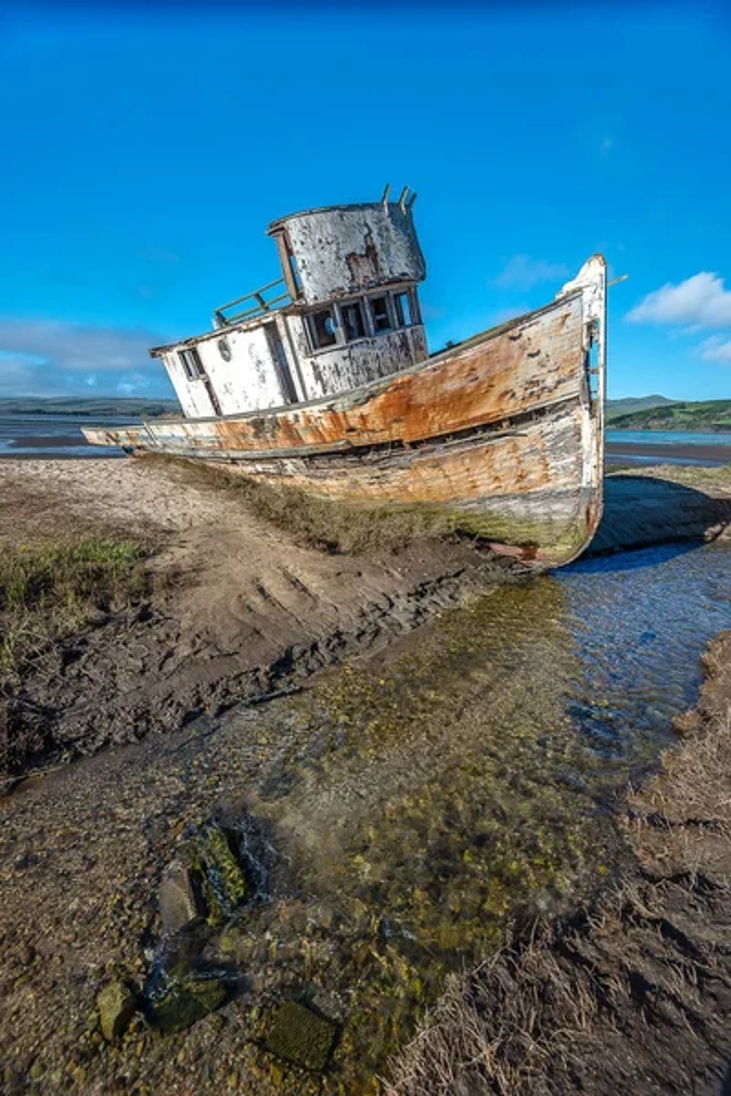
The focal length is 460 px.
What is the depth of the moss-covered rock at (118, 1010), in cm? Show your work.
Opposite edges: (113, 979), (113, 1041)
Actual span ≈ 29.0 cm
Span in the image = 1041 − 979 = 62 px
Depth = focal length × actual span ÷ span in the image = 460 × 29.0 ÷ 62 = 215.2 cm
